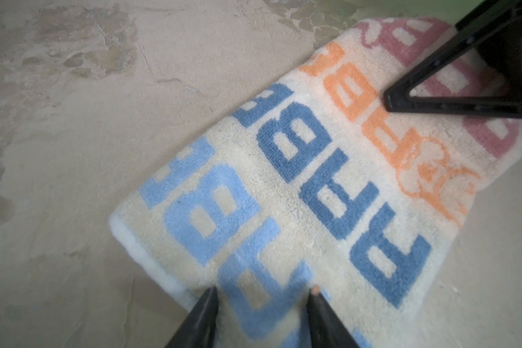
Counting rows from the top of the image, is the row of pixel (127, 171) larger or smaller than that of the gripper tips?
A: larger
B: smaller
B: smaller
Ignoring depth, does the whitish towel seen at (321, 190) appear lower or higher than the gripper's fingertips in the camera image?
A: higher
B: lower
A: higher
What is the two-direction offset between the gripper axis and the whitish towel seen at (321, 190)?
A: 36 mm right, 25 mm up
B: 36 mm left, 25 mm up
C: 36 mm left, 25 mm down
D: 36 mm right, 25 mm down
A: 36 mm right, 25 mm up
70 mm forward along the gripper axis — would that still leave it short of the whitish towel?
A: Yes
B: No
B: No
